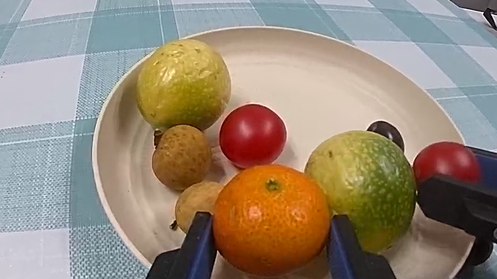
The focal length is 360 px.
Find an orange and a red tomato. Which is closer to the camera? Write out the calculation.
Orange: at (269, 211), depth ~ 10.4 cm
Red tomato: at (253, 133), depth ~ 16.2 cm
Depths: 10.4 < 16.2
Closer: orange
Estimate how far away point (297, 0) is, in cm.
35.3
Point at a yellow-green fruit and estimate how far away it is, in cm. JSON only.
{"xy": [183, 81], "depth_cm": 15.5}
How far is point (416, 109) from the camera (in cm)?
21.5
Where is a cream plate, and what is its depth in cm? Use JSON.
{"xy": [321, 83], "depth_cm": 23.6}
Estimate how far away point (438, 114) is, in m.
0.203
